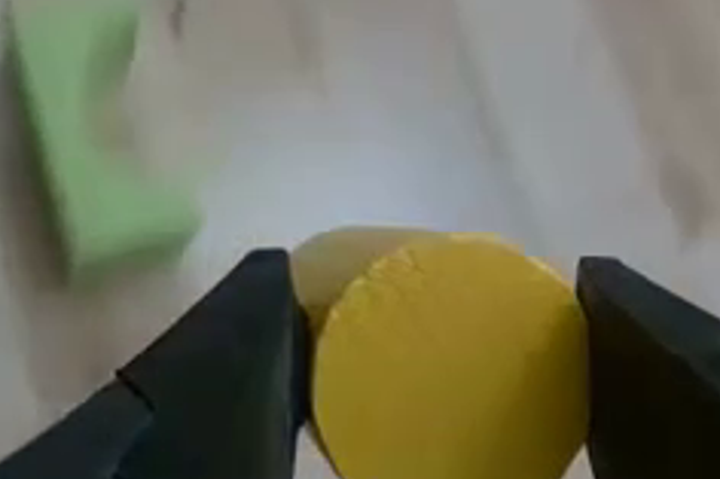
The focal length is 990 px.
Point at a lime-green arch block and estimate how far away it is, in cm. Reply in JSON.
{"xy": [129, 215], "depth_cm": 21.0}
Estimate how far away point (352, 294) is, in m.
0.094
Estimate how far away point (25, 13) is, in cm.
21.8
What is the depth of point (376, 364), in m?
0.094
